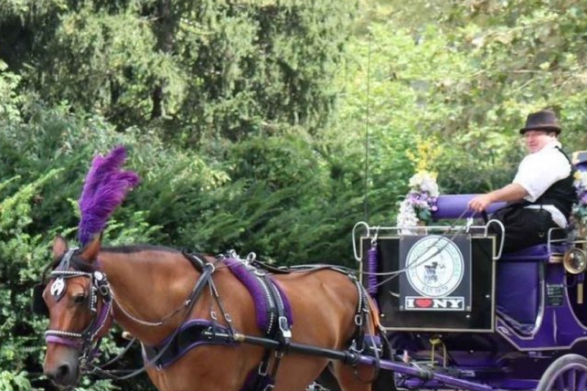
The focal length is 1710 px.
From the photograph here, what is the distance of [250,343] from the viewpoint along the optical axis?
10.7 m

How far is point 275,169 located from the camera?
68.9ft

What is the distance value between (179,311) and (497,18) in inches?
444

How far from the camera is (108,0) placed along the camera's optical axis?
3836cm

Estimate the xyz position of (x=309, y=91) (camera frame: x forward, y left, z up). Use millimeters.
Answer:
(39990, -374, 2419)

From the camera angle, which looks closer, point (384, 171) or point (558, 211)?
point (558, 211)

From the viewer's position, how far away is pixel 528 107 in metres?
21.0

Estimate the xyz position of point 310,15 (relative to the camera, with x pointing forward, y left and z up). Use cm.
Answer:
(3924, -39, 413)

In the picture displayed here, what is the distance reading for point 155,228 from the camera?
58.7 feet

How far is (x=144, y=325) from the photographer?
10.4 m

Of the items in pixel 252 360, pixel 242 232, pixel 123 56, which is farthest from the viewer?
pixel 123 56

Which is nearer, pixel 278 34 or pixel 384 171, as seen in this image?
pixel 384 171

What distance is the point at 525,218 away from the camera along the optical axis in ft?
39.5

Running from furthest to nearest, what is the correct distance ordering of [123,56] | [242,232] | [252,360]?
[123,56], [242,232], [252,360]

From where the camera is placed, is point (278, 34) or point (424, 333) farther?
point (278, 34)

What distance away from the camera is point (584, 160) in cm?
1383

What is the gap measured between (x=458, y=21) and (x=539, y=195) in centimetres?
1099

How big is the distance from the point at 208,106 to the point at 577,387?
1064 inches

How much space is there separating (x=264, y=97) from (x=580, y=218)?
27732 millimetres

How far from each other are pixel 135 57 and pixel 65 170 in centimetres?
1944

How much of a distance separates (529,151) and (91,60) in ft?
84.6

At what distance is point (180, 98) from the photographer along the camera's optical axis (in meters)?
37.7

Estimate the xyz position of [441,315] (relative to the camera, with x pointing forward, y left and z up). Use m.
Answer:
(11.98, -1.04, -0.84)
